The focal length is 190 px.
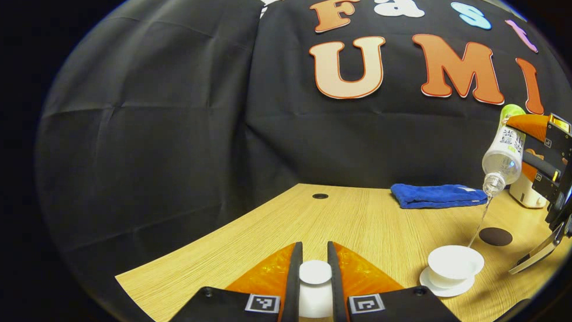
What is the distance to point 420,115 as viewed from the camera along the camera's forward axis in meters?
0.53

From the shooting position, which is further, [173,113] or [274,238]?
[173,113]

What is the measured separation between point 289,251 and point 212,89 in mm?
666

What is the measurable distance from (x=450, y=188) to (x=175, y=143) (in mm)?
910

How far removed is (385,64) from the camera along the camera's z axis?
0.56m

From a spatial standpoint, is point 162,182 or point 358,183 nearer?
point 162,182

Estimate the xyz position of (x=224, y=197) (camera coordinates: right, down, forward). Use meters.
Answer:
(-0.223, 0.143, 0.633)

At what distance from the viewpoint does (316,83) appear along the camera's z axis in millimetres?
729

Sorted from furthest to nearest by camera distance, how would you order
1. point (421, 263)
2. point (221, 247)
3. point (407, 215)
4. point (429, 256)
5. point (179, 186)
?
1. point (179, 186)
2. point (407, 215)
3. point (221, 247)
4. point (421, 263)
5. point (429, 256)

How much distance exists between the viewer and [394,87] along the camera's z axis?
56.1 cm

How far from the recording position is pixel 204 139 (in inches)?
22.99

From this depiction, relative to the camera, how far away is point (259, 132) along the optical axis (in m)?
0.88

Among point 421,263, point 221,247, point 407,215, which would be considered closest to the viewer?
point 421,263

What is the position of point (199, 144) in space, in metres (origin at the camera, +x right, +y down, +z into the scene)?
(-0.285, -0.060, 0.568)

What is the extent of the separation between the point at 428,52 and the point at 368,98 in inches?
13.91

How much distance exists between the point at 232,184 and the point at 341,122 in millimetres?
500

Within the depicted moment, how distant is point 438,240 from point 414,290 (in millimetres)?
339

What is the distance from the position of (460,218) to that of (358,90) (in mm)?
620

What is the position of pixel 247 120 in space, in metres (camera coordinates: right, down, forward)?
(-0.193, -0.223, 0.879)

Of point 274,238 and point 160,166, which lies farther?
point 160,166

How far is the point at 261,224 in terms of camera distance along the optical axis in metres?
0.42

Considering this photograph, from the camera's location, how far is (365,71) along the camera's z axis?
0.61 m

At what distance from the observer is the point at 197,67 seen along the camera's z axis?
1.760 feet
